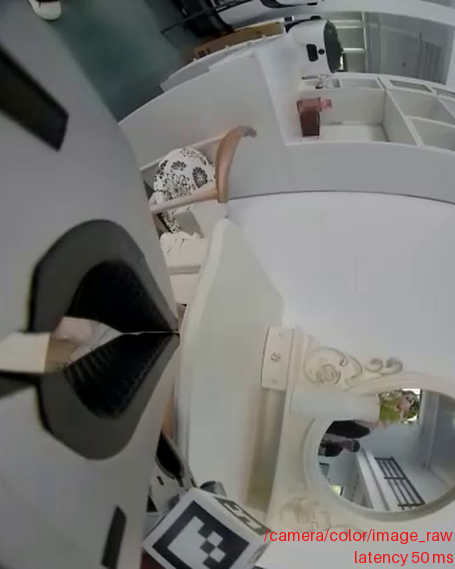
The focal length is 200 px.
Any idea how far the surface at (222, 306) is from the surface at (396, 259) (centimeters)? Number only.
67.8

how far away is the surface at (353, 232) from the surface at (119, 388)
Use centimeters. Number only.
85.7

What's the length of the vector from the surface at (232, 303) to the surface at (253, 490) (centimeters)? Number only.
61.0

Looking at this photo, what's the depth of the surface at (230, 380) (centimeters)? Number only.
33.9

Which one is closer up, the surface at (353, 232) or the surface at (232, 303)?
surface at (232, 303)

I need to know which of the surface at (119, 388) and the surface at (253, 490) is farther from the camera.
surface at (253, 490)

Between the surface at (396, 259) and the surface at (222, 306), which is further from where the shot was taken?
surface at (396, 259)

